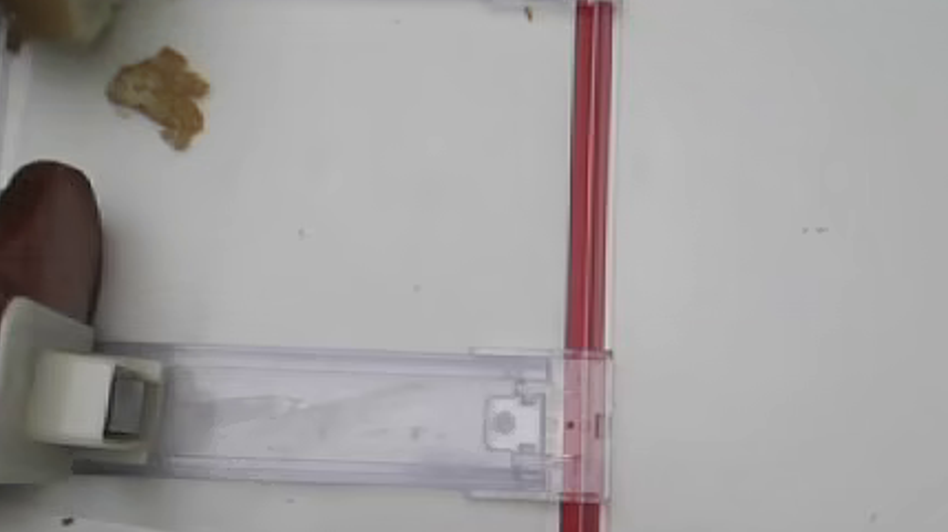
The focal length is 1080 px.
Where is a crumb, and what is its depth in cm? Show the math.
Pixel: (155, 84)
Opposite edges: (131, 66), (203, 119)
Size in the image = sqrt((203 - 131)**2 + (119 - 66)**2) = 89 px
Real size ~ 2.4 cm
Depth = focal length * real size / size in the image = 1080 * 2.4 / 89 = 29.1 cm
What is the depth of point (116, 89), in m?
0.286
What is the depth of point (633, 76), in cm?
28.5
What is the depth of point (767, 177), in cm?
28.2
